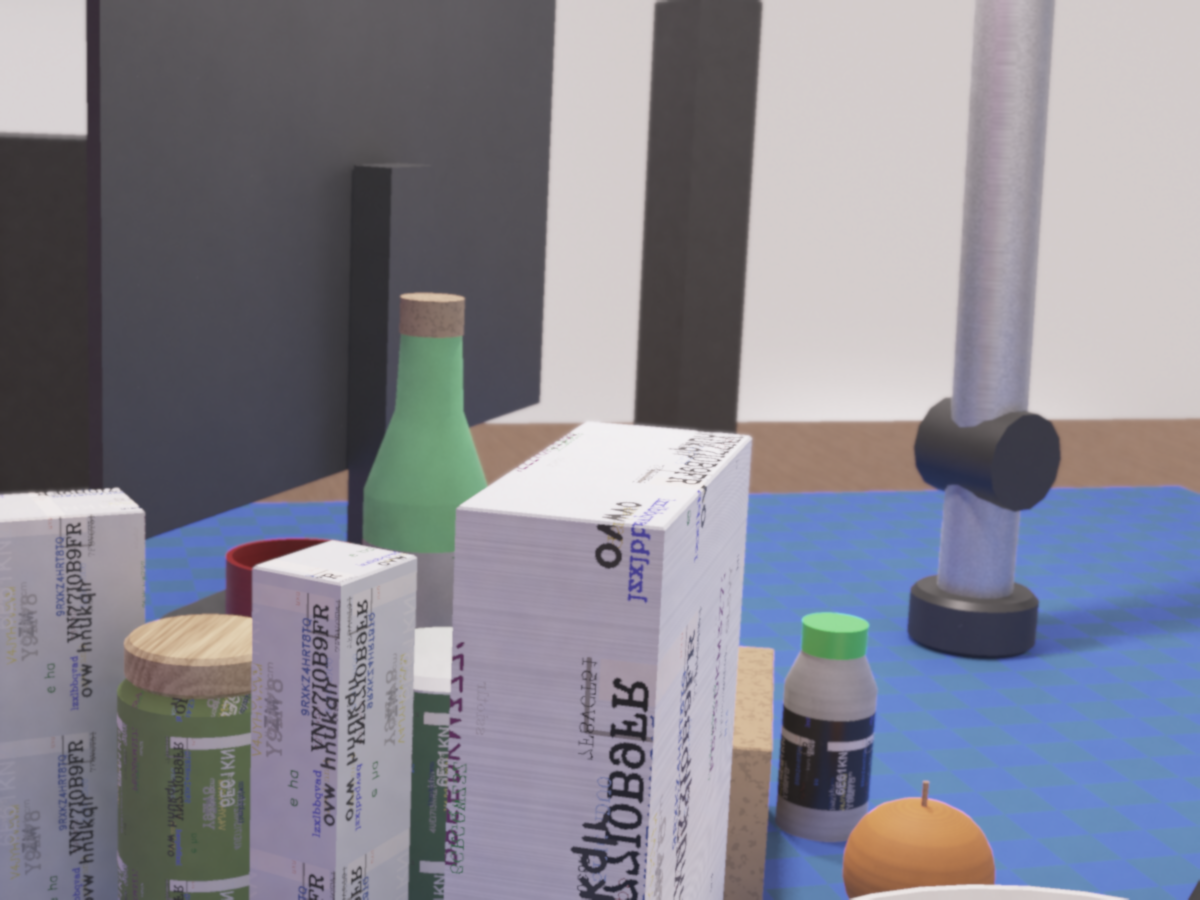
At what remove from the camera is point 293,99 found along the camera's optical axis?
3.309ft

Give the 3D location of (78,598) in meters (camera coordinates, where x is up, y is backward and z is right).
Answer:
(-0.056, -0.699, -0.198)

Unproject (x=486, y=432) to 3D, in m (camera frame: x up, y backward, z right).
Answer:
(0.049, -5.210, -0.321)

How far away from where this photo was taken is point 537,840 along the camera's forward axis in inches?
20.60

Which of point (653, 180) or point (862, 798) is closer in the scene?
point (862, 798)

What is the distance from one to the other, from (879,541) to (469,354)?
36.7cm

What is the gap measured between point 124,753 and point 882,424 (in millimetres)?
5079

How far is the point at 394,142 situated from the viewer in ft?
3.675

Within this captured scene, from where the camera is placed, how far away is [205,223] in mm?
944

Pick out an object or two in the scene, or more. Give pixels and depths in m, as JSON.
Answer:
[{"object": "bottle", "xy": [827, 731], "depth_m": 0.827}]

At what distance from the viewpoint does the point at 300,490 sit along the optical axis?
4.381m

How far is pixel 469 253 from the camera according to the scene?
1.234 meters

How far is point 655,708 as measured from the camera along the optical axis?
508 millimetres

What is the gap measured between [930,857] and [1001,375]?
451 mm

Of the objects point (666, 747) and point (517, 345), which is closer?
point (666, 747)

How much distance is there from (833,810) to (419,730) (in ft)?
0.752

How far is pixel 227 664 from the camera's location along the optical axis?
0.651m

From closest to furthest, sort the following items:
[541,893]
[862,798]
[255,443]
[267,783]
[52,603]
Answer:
1. [541,893]
2. [267,783]
3. [52,603]
4. [862,798]
5. [255,443]
